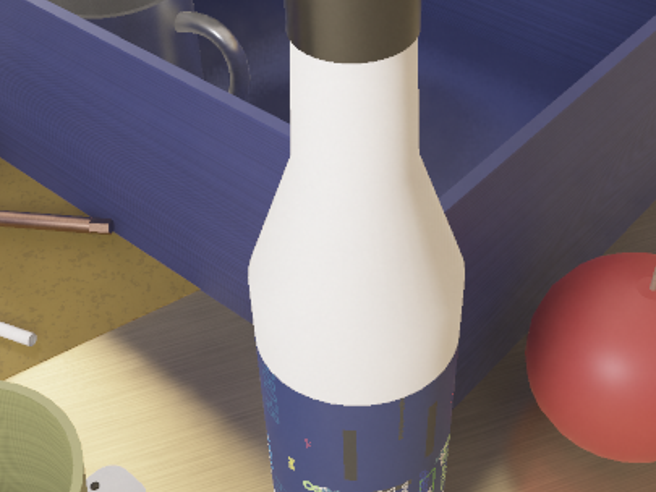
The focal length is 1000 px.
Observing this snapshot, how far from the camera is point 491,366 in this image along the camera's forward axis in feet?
1.398

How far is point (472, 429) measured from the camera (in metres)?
0.405

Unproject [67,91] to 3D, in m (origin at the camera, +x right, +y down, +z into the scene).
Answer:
(-0.116, -0.069, 0.448)

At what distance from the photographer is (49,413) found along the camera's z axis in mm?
299

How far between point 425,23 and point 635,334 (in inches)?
12.91

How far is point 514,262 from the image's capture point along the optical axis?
39.1 centimetres

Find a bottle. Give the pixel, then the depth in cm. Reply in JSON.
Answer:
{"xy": [357, 277], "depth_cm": 24.8}

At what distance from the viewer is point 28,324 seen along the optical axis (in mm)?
453

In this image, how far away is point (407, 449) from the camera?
0.292 m

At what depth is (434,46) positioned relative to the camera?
0.607 m

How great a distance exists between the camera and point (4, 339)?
0.447 m

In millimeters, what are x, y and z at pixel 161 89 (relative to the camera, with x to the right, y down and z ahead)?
(-65, -61, 394)
